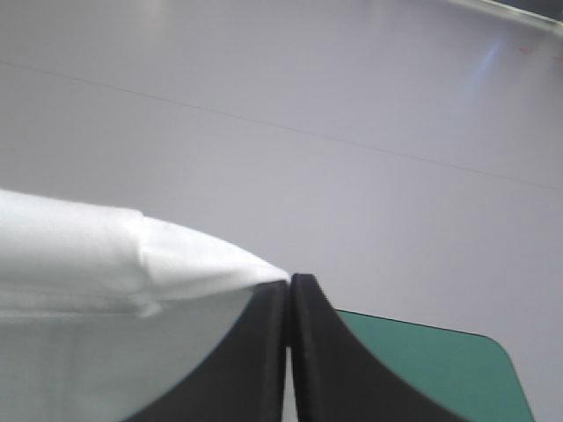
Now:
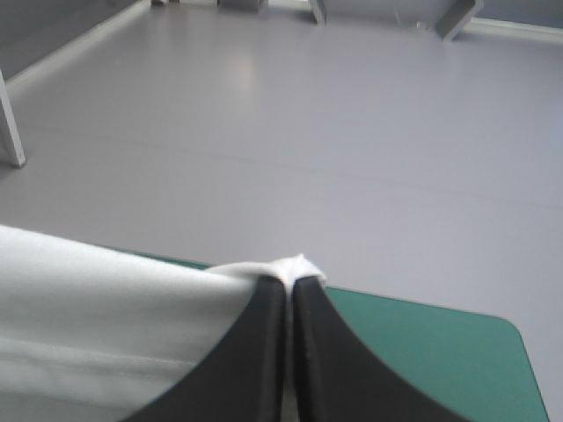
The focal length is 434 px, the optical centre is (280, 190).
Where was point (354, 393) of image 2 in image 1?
on the gripper
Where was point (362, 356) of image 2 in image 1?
on the gripper
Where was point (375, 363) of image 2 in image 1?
on the gripper
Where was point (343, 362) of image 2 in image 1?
on the gripper
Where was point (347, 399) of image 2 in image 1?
on the gripper
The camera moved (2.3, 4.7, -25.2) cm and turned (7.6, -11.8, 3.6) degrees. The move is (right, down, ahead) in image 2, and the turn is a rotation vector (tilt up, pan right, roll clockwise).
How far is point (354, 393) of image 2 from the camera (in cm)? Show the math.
Match in image 1: it moves with the camera, so can't triangulate
Estimated depth ~ 6.6 cm
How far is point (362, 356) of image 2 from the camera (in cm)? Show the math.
Match in image 1: it moves with the camera, so can't triangulate
Estimated depth ~ 8.0 cm
